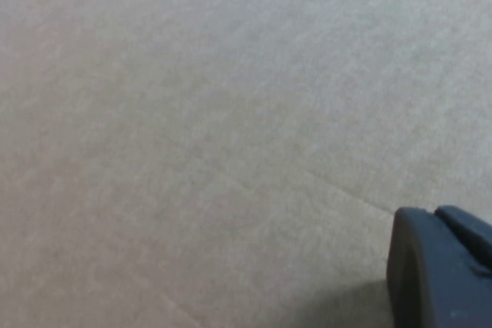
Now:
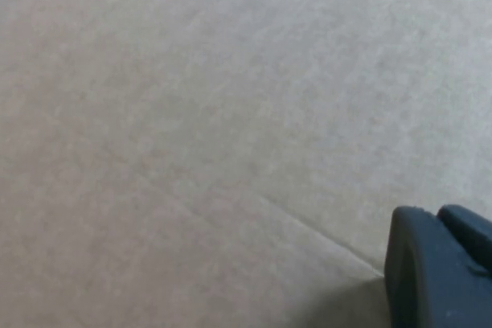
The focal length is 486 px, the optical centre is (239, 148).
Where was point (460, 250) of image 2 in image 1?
on the gripper
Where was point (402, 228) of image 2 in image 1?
on the gripper
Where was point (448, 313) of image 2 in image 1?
on the gripper
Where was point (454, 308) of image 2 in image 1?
on the gripper
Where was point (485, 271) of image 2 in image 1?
on the gripper
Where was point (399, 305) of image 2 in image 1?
on the gripper
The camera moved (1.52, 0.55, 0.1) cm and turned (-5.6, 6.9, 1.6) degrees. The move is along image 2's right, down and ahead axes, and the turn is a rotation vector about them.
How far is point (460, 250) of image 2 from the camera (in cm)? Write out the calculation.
Same point in image 1: it moves with the camera, so can't triangulate
Depth ≈ 9.4 cm
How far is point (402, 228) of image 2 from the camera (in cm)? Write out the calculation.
Same point in image 1: it moves with the camera, so can't triangulate
Depth ≈ 10.8 cm
